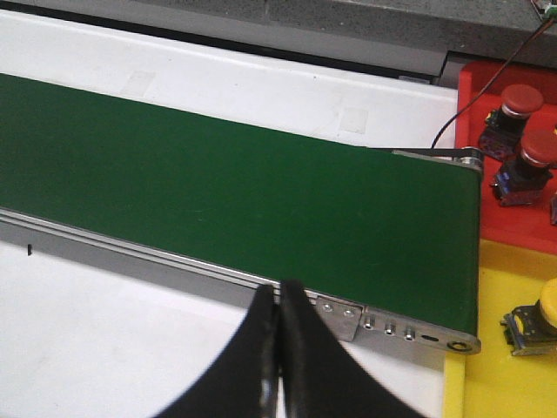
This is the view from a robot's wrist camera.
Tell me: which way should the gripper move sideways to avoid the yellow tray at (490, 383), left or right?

left

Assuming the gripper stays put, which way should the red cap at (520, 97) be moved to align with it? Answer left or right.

left

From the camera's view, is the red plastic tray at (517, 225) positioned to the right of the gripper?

Yes.

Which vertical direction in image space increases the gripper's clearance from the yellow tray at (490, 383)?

up

